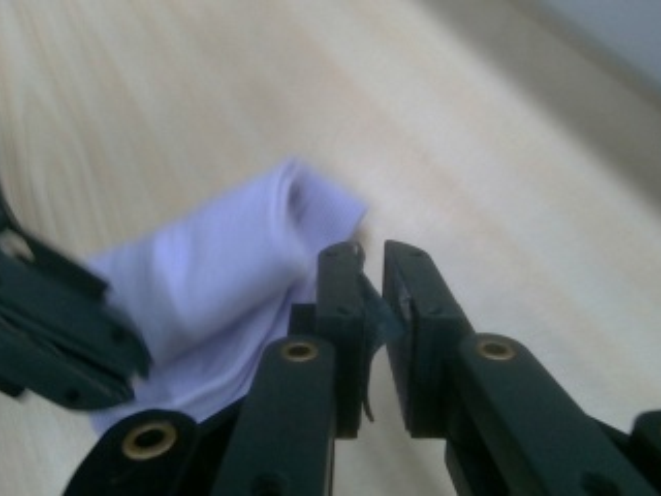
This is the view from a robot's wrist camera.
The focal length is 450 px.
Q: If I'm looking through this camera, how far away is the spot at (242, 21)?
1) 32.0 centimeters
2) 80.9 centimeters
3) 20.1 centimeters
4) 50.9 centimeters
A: 3)
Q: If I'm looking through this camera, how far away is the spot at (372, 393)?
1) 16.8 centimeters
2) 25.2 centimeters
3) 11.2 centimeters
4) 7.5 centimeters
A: 3)
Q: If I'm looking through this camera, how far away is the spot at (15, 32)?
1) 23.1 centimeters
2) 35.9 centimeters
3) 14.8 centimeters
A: 1)
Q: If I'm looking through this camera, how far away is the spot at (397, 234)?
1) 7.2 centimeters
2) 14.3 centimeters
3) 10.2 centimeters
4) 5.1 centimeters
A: 2)
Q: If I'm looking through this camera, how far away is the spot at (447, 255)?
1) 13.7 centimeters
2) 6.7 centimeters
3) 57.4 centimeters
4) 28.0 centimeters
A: 1)
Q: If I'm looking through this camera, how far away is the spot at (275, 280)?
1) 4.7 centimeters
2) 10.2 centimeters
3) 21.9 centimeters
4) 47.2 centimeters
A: 2)
